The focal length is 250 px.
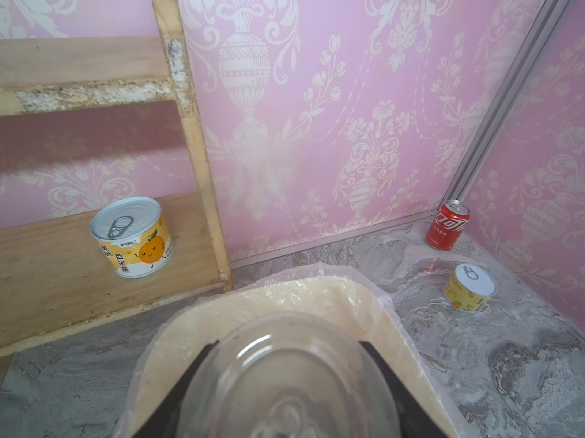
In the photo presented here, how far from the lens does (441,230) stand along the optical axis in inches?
23.90

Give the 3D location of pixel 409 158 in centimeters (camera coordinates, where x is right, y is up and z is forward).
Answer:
(29.2, 14.2, 61.9)

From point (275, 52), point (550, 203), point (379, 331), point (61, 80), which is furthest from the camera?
point (550, 203)

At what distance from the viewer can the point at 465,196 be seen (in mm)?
741

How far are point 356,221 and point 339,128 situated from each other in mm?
278

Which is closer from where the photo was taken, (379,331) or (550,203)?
(379,331)

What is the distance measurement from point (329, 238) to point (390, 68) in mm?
383

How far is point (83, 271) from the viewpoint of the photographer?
0.306m

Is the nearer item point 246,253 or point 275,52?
point 275,52

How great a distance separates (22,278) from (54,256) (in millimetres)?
36

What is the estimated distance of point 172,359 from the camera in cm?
20.2

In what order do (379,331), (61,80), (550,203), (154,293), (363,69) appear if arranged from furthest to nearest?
(550,203), (363,69), (154,293), (379,331), (61,80)

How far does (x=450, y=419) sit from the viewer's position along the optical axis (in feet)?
0.550

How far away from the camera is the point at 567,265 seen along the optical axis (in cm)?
55.2

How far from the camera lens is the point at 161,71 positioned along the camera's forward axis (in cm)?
17.0

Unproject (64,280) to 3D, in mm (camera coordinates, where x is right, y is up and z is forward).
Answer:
(-277, -70, 296)

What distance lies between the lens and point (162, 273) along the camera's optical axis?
1.007 feet

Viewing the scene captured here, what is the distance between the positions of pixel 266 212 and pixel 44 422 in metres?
0.476

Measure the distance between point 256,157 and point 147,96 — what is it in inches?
12.24

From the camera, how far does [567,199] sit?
20.88 inches

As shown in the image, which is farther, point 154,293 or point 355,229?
point 355,229

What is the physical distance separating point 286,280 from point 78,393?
0.427 metres

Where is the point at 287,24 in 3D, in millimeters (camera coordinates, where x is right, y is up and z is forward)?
(-8, 273, 364)
